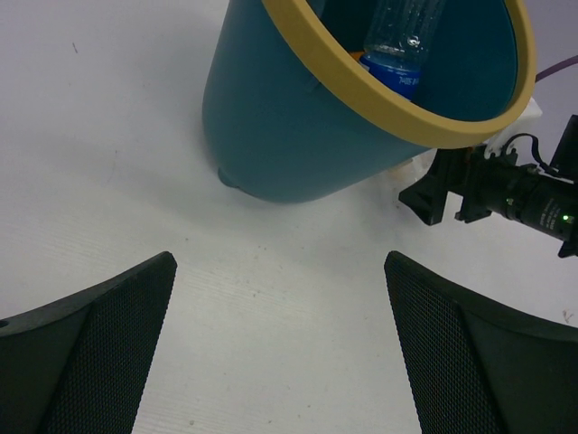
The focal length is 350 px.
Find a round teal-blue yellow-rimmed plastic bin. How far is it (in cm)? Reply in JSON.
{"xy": [293, 137], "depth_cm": 26.9}
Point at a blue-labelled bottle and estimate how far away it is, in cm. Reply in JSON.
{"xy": [400, 35], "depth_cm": 32.8}
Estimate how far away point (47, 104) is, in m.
0.368
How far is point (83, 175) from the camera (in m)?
0.367
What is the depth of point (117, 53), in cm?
41.5
